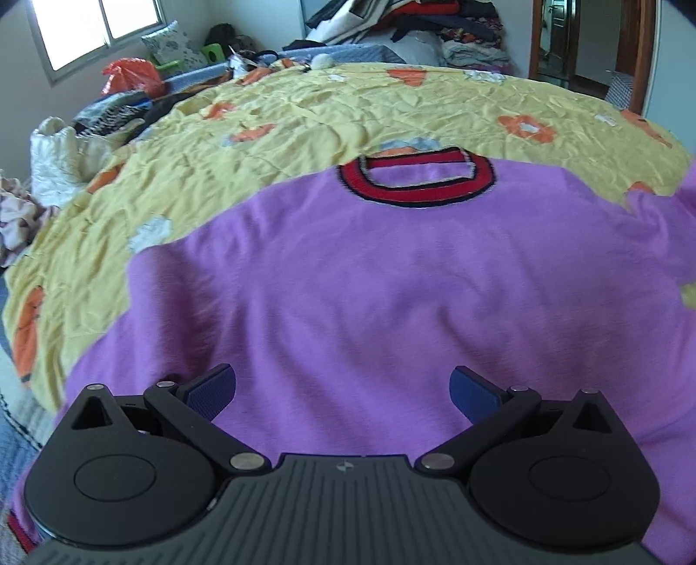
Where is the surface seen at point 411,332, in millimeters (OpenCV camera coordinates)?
(45, 28, 216)

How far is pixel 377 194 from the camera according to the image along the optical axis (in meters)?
0.307

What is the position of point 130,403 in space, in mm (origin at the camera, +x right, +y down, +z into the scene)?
(-67, 35, 80)

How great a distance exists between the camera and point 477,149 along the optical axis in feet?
1.200

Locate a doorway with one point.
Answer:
(587, 39)

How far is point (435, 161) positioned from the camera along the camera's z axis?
13.51 inches

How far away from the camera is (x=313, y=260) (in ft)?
0.888

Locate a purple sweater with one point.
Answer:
(370, 278)

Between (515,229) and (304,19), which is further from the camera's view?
(304,19)

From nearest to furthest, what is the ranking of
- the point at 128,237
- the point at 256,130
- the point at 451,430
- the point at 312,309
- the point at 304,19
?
the point at 451,430
the point at 312,309
the point at 128,237
the point at 256,130
the point at 304,19

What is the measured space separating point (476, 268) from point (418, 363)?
9.4 centimetres

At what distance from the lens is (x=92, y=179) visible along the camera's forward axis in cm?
55.6

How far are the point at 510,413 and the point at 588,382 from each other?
0.512ft

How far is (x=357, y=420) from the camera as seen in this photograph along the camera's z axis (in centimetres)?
18.7

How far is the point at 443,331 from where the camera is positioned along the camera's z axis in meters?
0.213

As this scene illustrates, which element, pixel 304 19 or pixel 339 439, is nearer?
pixel 339 439

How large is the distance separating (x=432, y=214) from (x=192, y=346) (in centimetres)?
23.3

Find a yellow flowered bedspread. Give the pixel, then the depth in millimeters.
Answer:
(304,113), 486 millimeters

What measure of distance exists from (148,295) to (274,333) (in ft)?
0.362

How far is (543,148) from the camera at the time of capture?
1.188ft
